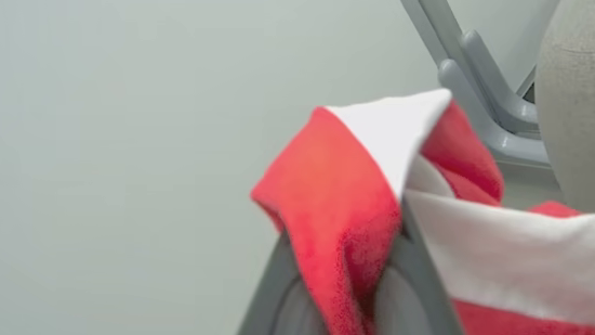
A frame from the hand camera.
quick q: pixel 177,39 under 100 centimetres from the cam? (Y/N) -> Y.
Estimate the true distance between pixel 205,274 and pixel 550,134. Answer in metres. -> 0.418
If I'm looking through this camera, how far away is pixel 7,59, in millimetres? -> 490
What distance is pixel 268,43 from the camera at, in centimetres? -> 63.0
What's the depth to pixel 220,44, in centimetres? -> 59.8
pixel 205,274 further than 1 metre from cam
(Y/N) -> N.
